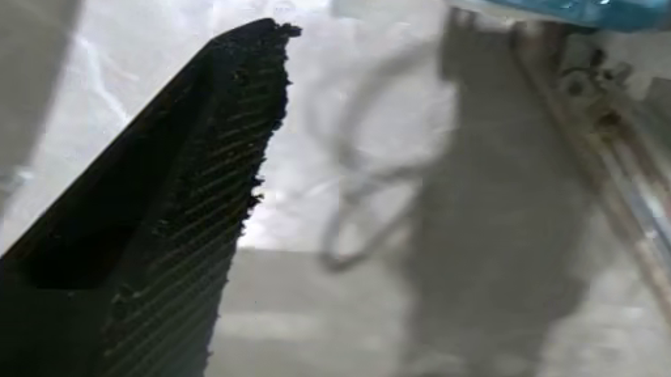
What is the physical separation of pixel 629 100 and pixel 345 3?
0.180 meters

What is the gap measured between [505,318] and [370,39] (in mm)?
196

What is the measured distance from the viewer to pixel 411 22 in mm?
482

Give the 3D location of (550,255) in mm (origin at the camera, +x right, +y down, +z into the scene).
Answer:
(134, 42, 520)

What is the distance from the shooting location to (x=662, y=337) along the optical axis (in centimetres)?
53.1

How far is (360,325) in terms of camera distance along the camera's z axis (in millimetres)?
542

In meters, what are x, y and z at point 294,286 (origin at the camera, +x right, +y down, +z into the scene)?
(-0.022, 0.058, 0.536)

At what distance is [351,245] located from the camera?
526 millimetres

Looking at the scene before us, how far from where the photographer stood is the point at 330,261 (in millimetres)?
530

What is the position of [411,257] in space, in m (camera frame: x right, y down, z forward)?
(0.048, 0.041, 0.526)

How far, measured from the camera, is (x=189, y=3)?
19.19 inches

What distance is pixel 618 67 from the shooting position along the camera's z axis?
15.20 inches

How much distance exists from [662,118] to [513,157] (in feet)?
0.554

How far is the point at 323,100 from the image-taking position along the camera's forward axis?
1.640 ft

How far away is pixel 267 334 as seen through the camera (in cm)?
54.7

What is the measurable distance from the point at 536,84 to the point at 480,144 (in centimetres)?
5.2
